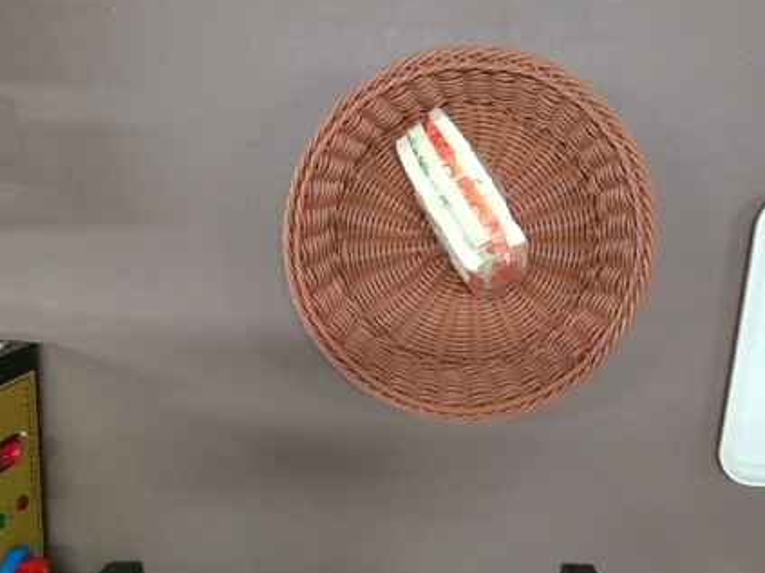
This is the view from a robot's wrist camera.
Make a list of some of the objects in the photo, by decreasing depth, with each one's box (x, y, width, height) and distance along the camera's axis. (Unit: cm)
round wicker basket: [284, 47, 372, 374], 60.7 cm
plastic-wrapped bread: [396, 108, 132, 185], 50.2 cm

